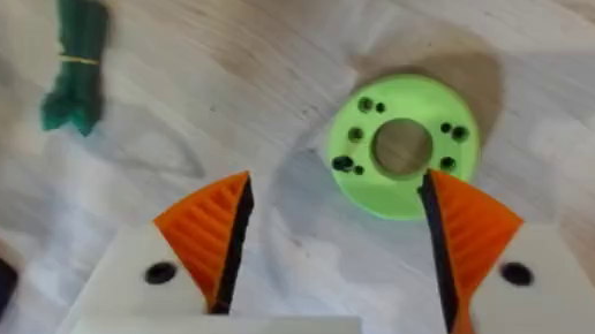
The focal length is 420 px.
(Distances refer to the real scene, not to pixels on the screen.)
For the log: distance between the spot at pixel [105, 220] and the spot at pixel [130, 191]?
1.3 in.

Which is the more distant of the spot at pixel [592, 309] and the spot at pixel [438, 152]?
The spot at pixel [438, 152].

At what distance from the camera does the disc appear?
10.5 in.

